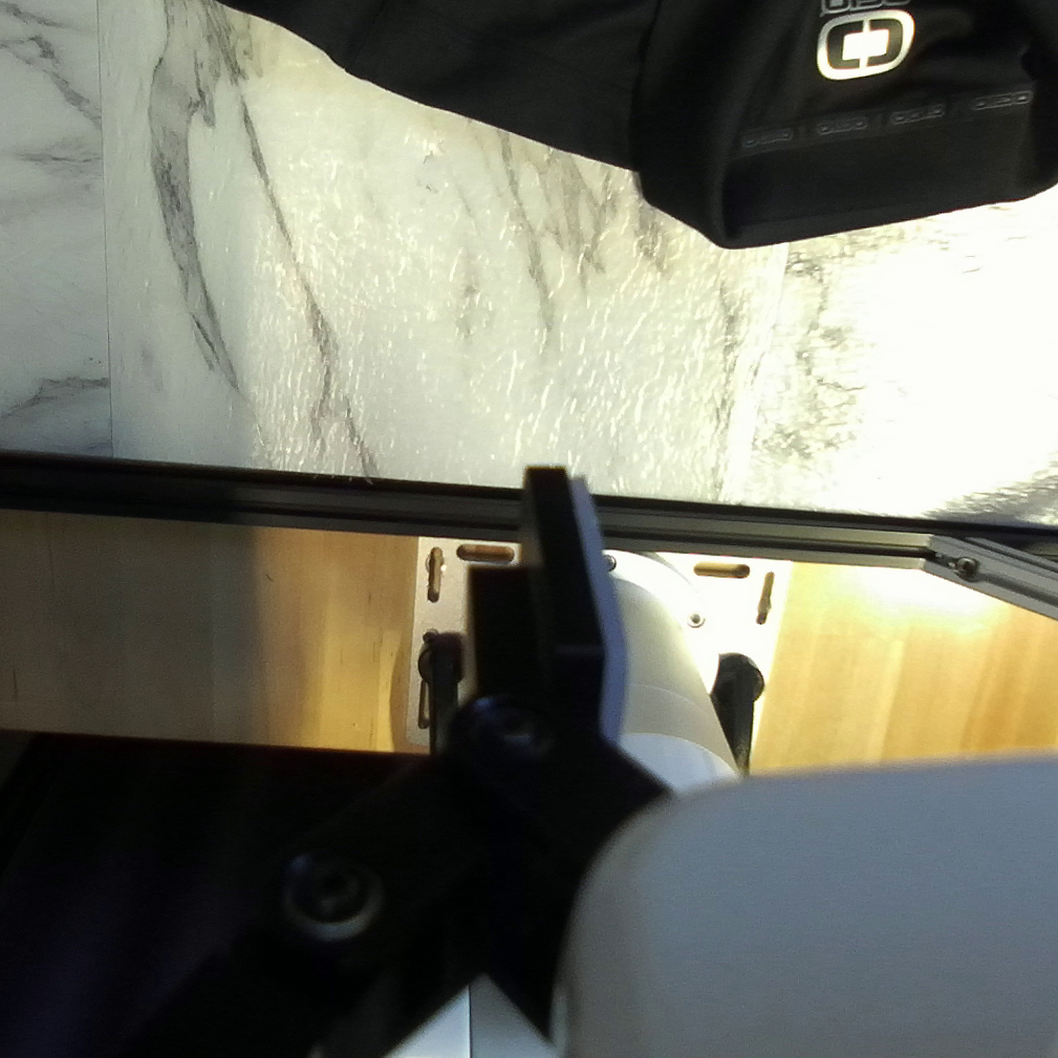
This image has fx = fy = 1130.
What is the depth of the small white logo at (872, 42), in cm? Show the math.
Actual size ≈ 4.0 cm
Edge pixels: (816, 50), (913, 38)
Size in the image = sqrt((913 - 816)^2 + (50 - 38)^2) = 98 px
Depth = focal length * actual size / size in the image = 1130 * 4.0 / 98 = 46.1 cm
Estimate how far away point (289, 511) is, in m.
0.547
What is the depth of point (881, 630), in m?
0.579
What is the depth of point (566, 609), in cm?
11.2
